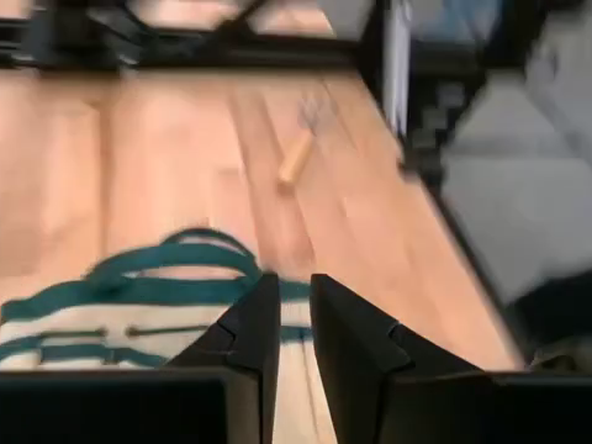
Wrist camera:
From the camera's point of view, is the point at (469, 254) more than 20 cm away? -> Yes
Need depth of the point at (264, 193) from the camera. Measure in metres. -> 0.386 m
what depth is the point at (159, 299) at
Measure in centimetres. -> 29.2 cm
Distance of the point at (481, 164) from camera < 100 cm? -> No
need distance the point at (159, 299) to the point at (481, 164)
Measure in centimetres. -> 167.4 cm
